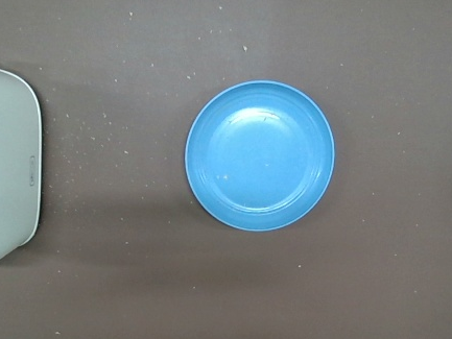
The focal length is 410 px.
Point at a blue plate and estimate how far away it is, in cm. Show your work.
Position in the image: (260, 141)
Edges: (206, 209), (313, 102)
Apparent size = sqrt((313 - 206)^2 + (209 - 102)^2) = 151 px
True size ≈ 19.8 cm
Distance from the camera = focal length * true size / apparent size = 410 * 19.8 / 151 = 53.8 cm
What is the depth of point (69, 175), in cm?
55.2
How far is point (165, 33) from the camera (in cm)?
51.1
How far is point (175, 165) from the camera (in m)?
0.56
